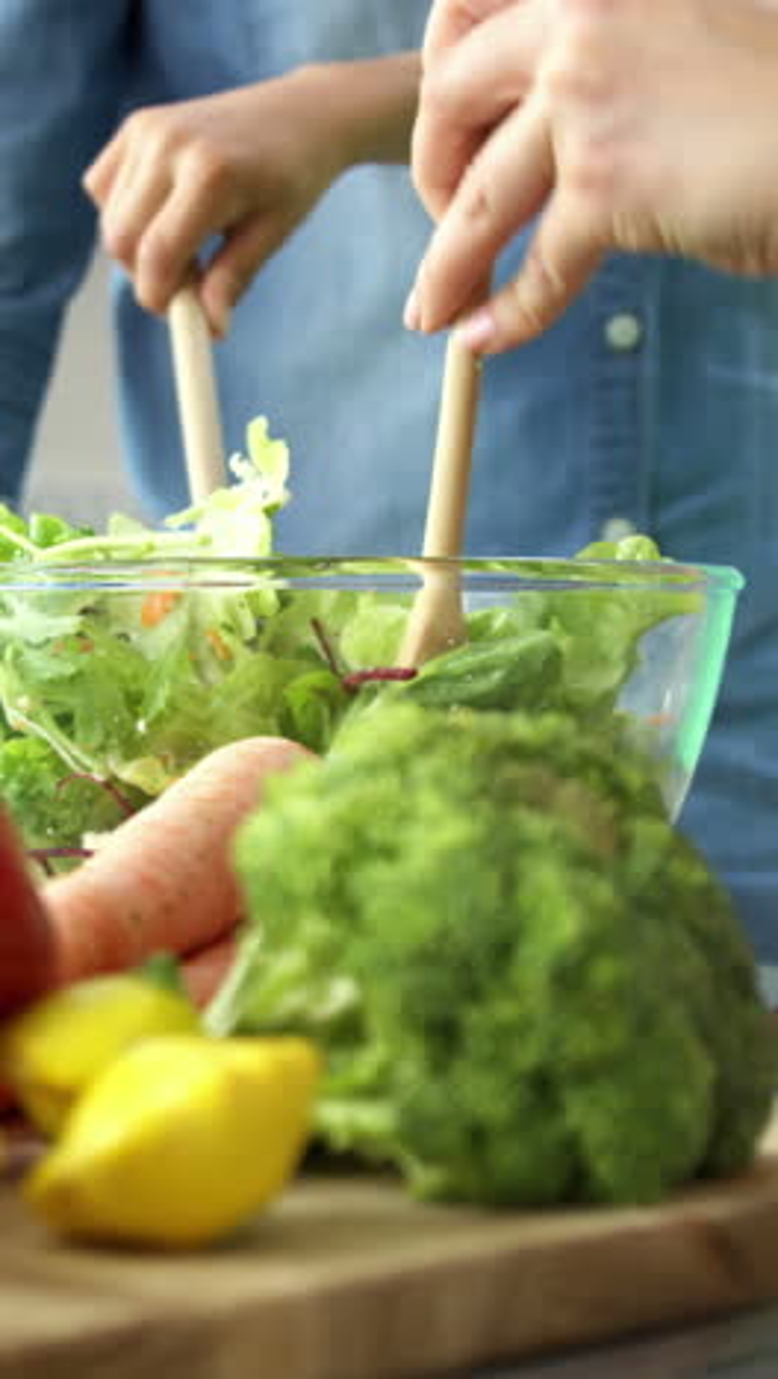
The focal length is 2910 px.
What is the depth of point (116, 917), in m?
0.924
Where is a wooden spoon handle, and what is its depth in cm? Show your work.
Position in the image: (446, 514)
Edges: (422, 664), (458, 340)
Apparent size = √((458 − 422)² + (664 − 340)²) = 326 px
Actual size ≈ 13.4 cm
Distance from the camera = focal length × actual size / apparent size = 2910 × 13.4 / 326 = 119.6 cm
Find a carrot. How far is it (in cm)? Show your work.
Position in the image: (166, 867)
Edges: (63, 979), (287, 741)
Apparent size = √((287 − 63)² + (979 − 741)²) = 327 px
Actual size ≈ 10.7 cm
Distance from the camera = focal length × actual size / apparent size = 2910 × 10.7 / 327 = 95.2 cm
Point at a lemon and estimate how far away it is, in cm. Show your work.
Position in the image: (181, 1141)
Edges: (36, 1209), (316, 1071)
Apparent size = √((316 − 36)² + (1209 − 1071)²) = 312 px
Actual size ≈ 8.1 cm
Distance from the camera = focal length × actual size / apparent size = 2910 × 8.1 / 312 = 75.5 cm
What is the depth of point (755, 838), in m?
1.646
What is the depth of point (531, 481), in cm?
171.3
